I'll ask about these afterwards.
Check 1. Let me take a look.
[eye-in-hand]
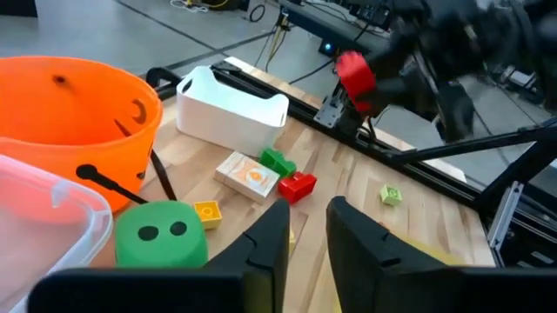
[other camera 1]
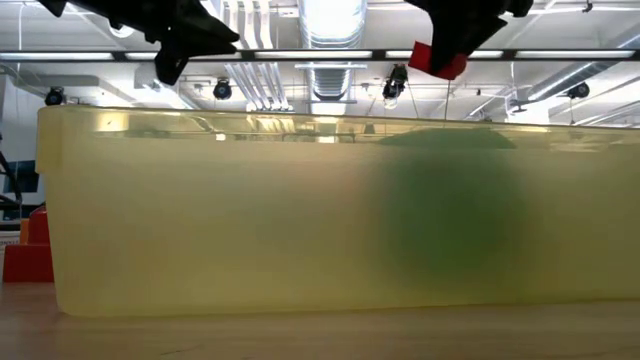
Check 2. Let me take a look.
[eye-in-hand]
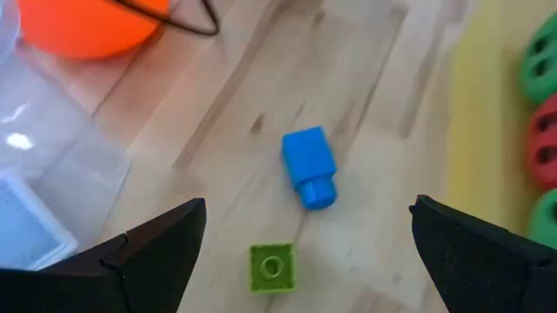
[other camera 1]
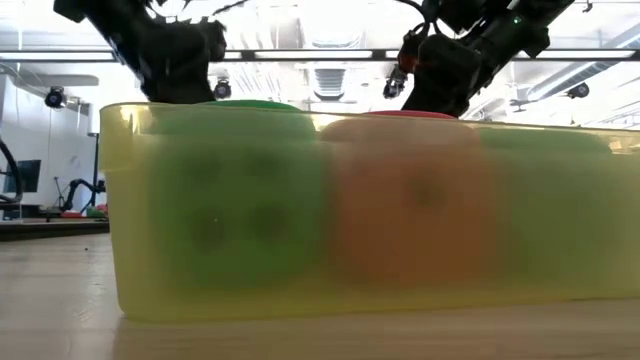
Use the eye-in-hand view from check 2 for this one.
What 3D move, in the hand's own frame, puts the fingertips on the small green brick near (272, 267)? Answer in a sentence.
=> To bring the fingertips to the small green brick near (272, 267), the gripper must move 1.6 cm left, 8.1 cm down and 6.1 cm forward.
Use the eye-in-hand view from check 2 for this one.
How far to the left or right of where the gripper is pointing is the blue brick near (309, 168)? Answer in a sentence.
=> Centering the tool tip on the blue brick near (309, 168) calls for a sideways translation of 1.0 cm right.
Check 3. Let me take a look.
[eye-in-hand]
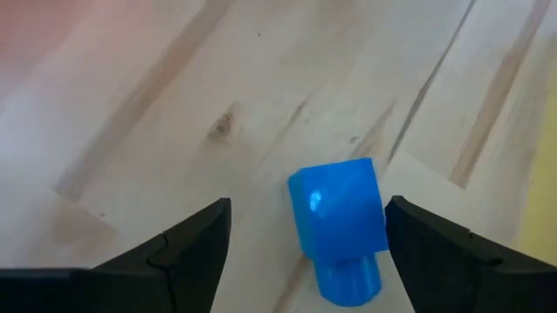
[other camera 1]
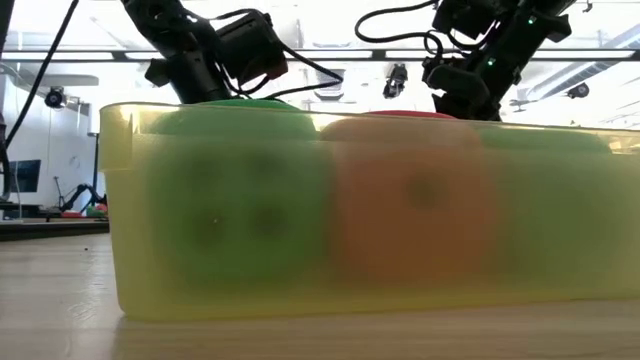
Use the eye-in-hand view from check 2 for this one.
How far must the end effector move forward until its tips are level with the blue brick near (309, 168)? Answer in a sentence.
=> The approach depth from the fingertips to the blue brick near (309, 168) is about 9.6 cm.
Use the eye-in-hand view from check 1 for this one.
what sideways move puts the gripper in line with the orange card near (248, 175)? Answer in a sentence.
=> Laterally, the orange card near (248, 175) lies away from the gripper tips by 6.5 cm left.
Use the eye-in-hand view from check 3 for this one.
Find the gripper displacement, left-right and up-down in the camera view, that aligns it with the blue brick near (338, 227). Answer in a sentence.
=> The sideways and vertical offset from the gripper's axis to the blue brick near (338, 227) is 1.2 cm right and 0.7 cm down.
